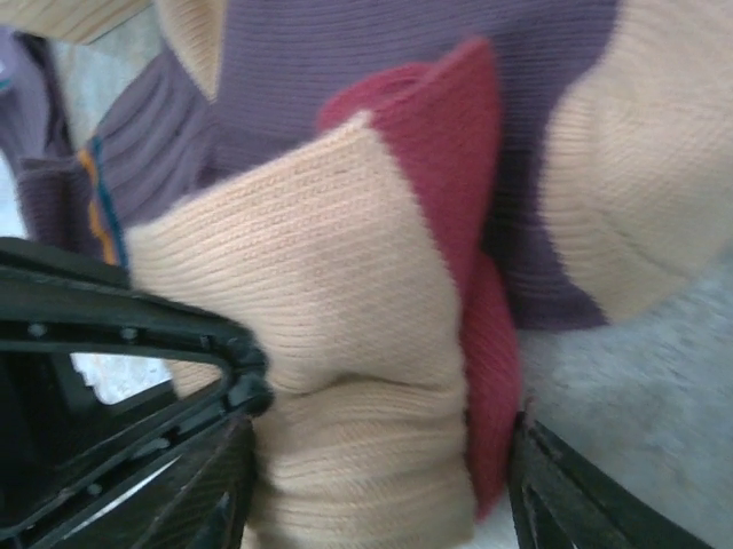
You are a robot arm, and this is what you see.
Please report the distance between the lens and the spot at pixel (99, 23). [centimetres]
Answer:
22.1 centimeters, roughly.
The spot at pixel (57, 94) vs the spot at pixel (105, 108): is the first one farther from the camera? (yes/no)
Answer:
Yes.
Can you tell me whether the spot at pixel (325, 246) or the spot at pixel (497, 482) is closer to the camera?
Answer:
the spot at pixel (325, 246)
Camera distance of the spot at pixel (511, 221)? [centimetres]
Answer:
Its depth is about 8.4 centimeters.
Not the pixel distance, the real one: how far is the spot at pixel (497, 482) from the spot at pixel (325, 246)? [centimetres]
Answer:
It's about 6.1 centimeters.
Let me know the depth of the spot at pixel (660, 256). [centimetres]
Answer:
Roughly 7.3 centimeters from the viewpoint.
